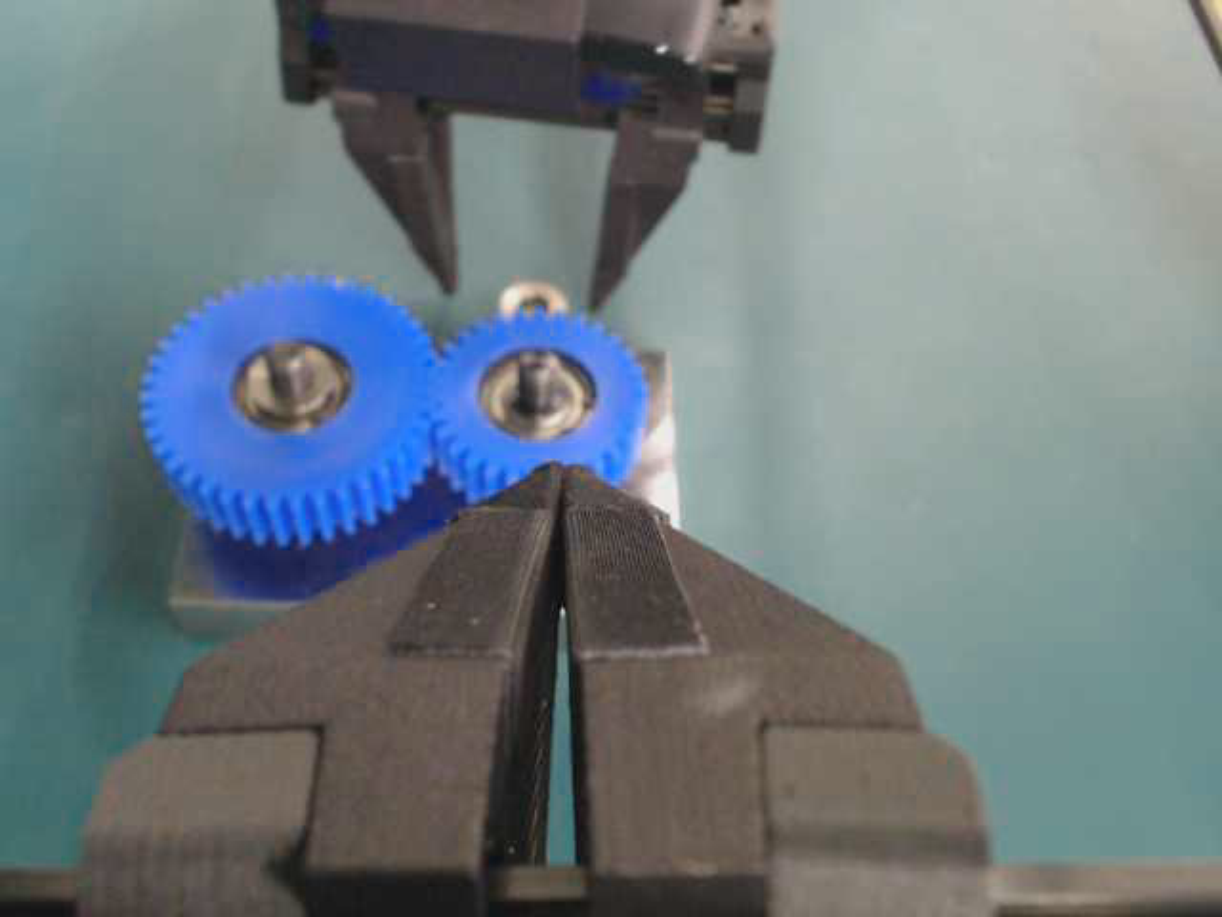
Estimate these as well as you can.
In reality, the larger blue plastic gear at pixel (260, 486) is 7.1 cm wide.
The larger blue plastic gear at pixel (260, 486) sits 29.0 cm from the camera.
